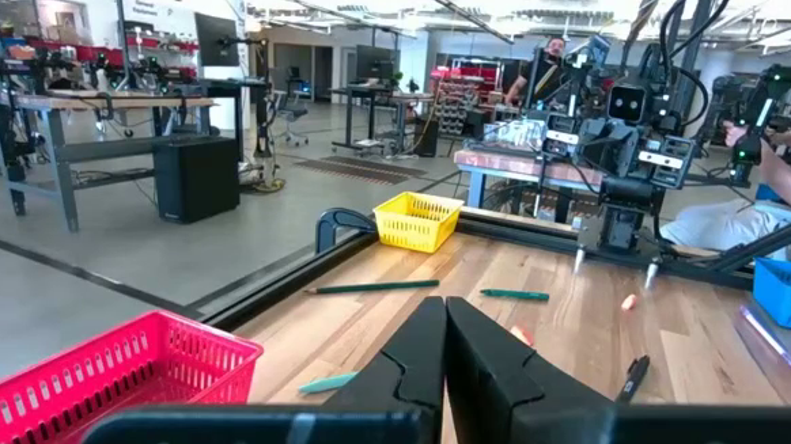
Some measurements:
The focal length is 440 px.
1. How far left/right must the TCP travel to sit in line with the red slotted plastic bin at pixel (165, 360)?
21.1 cm to the left
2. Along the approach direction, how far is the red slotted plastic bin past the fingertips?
approximately 20.4 cm
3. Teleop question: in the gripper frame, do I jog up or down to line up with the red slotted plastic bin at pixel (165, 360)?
down
